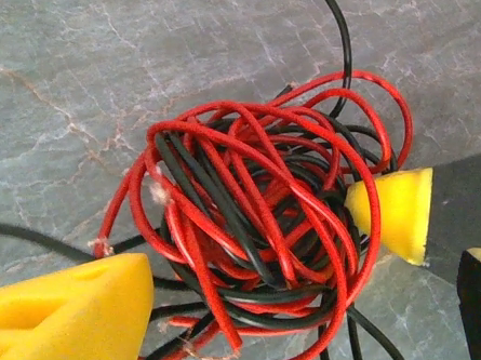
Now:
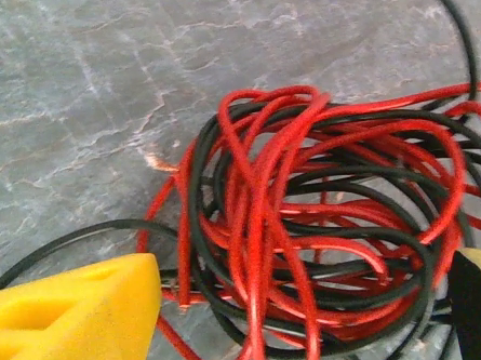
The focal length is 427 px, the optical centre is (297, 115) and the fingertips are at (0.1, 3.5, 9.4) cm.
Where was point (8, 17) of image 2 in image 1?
[214, 10]
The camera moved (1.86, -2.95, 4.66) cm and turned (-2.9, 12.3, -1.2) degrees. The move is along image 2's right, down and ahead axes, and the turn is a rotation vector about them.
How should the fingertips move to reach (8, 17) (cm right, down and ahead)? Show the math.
Match in image 1: (214, 10)
Lens distortion: small
Without the rotation = (214, 10) rotated by (2.9, -12.3, 1.2) degrees = (114, -24)
Parallax in x = 114 - 8 = 106 px
Pixels from centre = 114 - 297 = -183 px
Depth = (focal length * move right - pixels from centre * move ahead) / parallax = (427 * 1.86 - (-183) * 4.66) / 106 = (794.22 - (-852.78)) / 106 = 1647 / 106 = 15.5 cm
Right of the camera = (x - centre x) * depth / focal length = (8 - 297) * 15.5 / 427 = -10.5 cm
Down from the camera = (y - centre y) * depth / focal length = (17 - 115) * 15.5 / 427 = -3.6 cm
From the fingertips = (right, down, depth) - fingertips = (-10.5, -3.6, 15.5) - (0.1, 3.5, 9.4) = (-10.6, -7.1, 6.1) cm
Between the fingers? no
